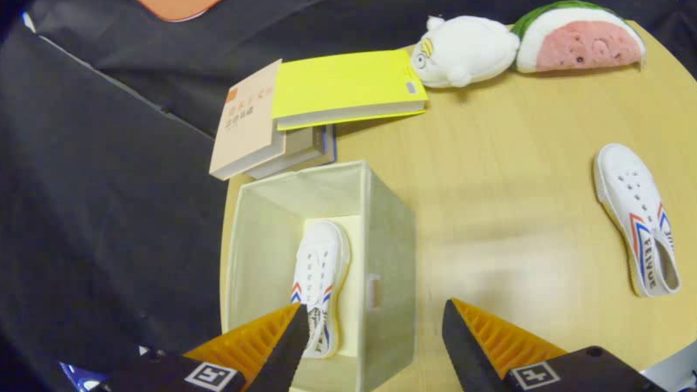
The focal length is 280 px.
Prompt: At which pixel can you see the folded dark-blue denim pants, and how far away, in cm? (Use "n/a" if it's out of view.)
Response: n/a

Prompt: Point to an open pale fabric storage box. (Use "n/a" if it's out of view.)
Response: column 387, row 259

